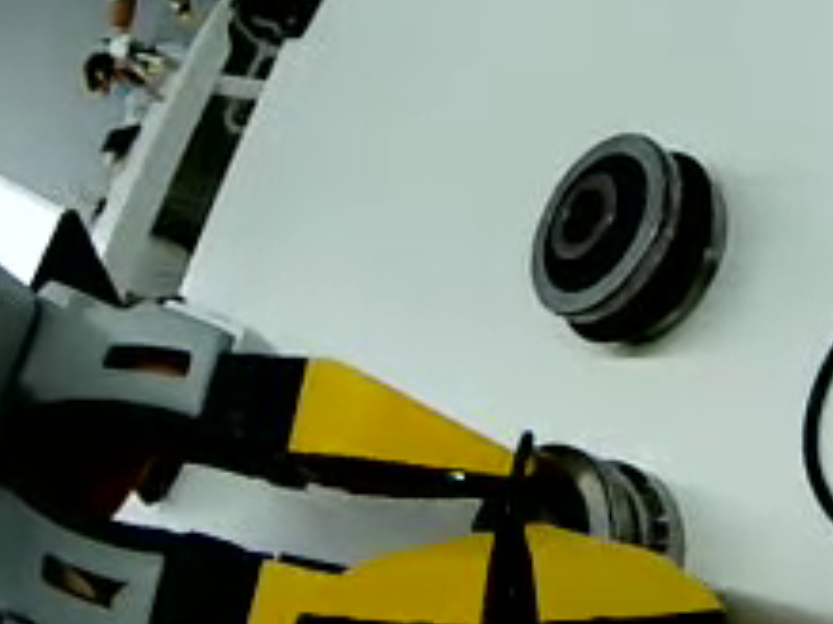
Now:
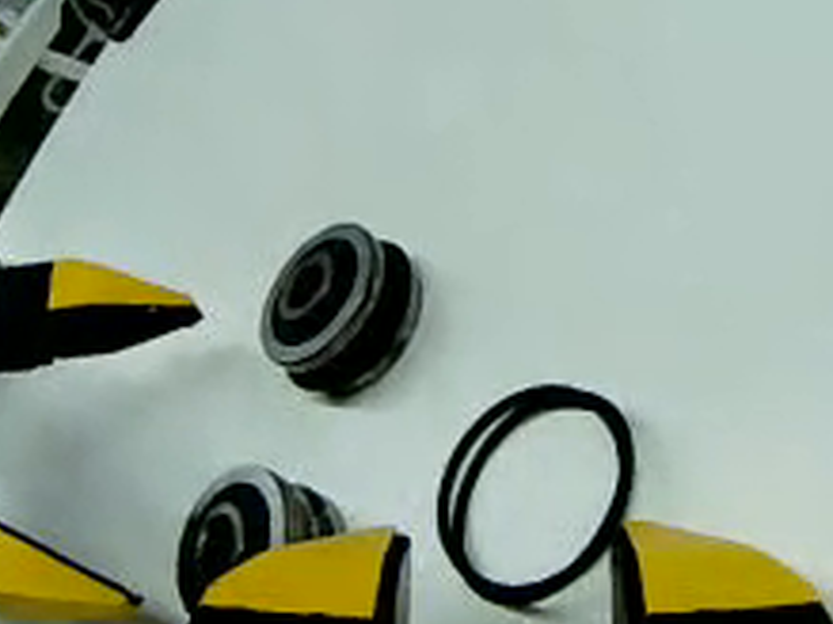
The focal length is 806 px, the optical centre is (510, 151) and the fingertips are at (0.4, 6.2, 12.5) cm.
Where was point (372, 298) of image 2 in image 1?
[672, 216]
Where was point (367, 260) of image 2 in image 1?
[658, 173]
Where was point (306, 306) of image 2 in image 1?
[588, 241]
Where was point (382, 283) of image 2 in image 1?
[680, 196]
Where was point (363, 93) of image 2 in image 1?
[592, 2]
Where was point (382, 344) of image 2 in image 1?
[688, 269]
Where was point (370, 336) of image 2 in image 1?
[675, 262]
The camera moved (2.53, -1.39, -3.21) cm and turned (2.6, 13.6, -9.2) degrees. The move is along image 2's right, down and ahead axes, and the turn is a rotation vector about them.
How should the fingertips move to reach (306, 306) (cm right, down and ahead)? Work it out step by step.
In image 1: (588, 241)
Lens distortion: too large to triangulate
Estimated depth: about 19.1 cm
Right of the camera: about -5.0 cm
Down from the camera: about 3.8 cm
From the fingertips = (right, down, depth) - fingertips = (-5.0, 3.8, 19.1) - (0.4, 6.2, 12.5) = (-5.4, -2.4, 6.6) cm
Is that point where the fingertips would close? no
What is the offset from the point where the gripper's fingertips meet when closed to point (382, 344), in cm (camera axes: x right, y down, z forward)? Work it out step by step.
In image 1: (688, 269)
Lens distortion: too large to triangulate
Estimated depth: about 18.9 cm
Right of the camera: about -3.1 cm
Down from the camera: about 4.7 cm
From the fingertips = (right, down, depth) - fingertips = (-3.1, 4.7, 18.9) - (0.4, 6.2, 12.5) = (-3.5, -1.5, 6.4) cm
Is that point where the fingertips would close? no
